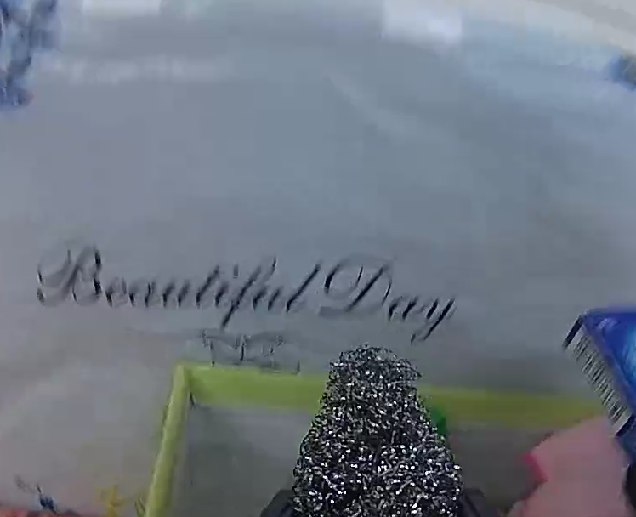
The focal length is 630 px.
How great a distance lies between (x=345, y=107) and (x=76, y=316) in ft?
0.450

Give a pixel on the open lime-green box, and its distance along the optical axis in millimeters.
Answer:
(174, 445), 221 millimeters

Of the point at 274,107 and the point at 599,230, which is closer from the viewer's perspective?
the point at 274,107

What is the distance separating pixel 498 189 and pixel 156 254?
0.136 meters

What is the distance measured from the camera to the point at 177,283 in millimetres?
249

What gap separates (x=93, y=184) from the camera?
23.0cm

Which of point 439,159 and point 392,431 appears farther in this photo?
point 439,159

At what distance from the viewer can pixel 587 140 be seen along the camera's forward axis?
23.4 centimetres

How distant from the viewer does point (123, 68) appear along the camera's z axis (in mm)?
214

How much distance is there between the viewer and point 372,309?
25.7 centimetres

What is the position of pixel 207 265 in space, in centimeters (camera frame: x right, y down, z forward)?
(-4.3, 0.2, 24.7)

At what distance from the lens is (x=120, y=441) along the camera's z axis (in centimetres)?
28.0

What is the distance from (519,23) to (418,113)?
0.178 feet

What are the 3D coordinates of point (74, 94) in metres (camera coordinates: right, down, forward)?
(-0.090, -0.062, 0.216)

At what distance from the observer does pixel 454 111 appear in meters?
0.228

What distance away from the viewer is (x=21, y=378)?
26.2 cm

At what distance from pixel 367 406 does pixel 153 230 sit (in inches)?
5.20

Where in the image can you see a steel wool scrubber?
(378,454)

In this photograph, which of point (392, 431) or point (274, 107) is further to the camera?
point (274, 107)
